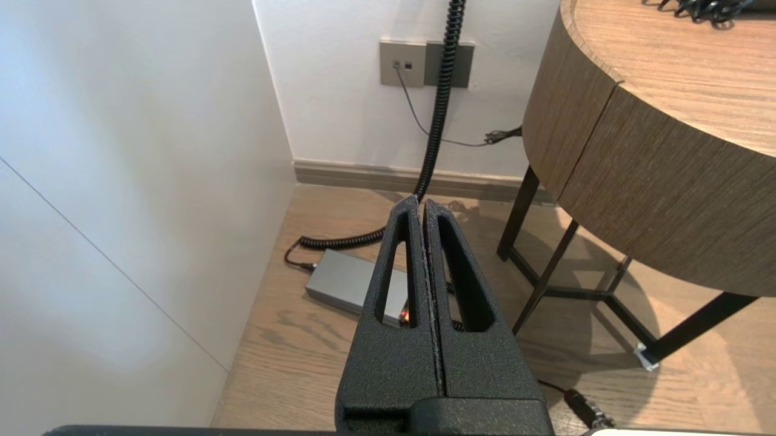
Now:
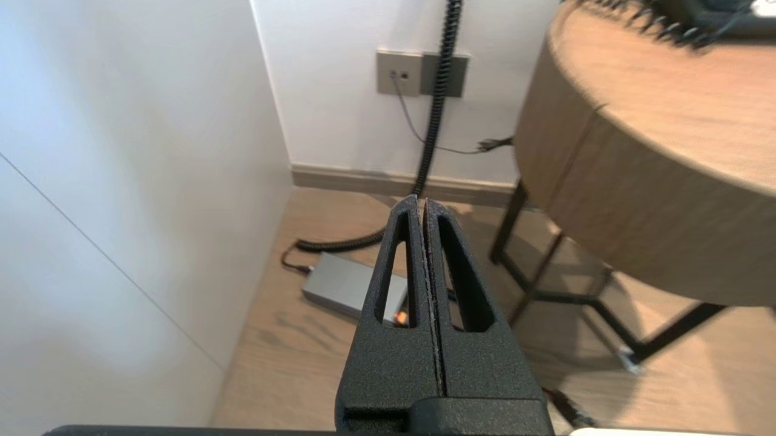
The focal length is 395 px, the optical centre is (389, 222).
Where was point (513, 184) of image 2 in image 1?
[520, 177]
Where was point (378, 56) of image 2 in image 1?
[381, 45]
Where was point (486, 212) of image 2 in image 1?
[493, 207]
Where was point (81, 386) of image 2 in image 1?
[75, 385]
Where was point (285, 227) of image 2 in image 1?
[288, 224]
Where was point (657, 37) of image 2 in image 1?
[674, 14]
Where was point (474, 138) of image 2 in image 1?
[481, 130]
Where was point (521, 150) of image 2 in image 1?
[530, 139]
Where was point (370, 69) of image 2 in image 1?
[372, 60]
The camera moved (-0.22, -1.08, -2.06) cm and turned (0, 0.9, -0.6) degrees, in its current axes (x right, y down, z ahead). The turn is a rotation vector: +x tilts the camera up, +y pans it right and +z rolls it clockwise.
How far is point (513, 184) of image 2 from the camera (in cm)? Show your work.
Same point in image 1: (520, 177)
Lens distortion: small
Corrected for the turn = (520, 177) rotated by (0, -0.9, 0.6) degrees = (514, 179)
Shift in y = 179 - 184 = -5 px, too small to triangulate
Depth ≈ 98.7 cm
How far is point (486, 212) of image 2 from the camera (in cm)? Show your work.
Same point in image 1: (493, 207)
Lens distortion: small
Corrected for the turn = (493, 207) rotated by (0, -0.9, 0.6) degrees = (487, 208)
Shift in y = 208 - 212 = -4 px, too small to triangulate
Depth ≈ 104.1 cm
